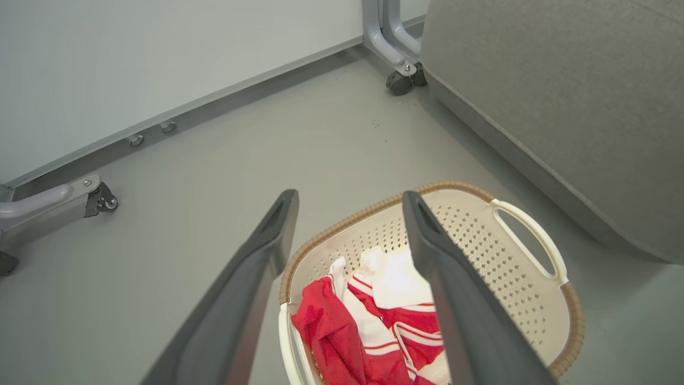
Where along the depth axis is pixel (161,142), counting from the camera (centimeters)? That's 66.9 centimeters.
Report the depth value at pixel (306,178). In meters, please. Depth: 0.564 meters.
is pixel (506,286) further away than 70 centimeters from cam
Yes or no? no
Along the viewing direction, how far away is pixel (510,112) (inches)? Close to 16.1 inches.
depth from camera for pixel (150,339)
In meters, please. Its depth is about 0.421 meters.
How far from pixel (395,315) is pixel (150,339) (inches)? Close to 16.1 inches.
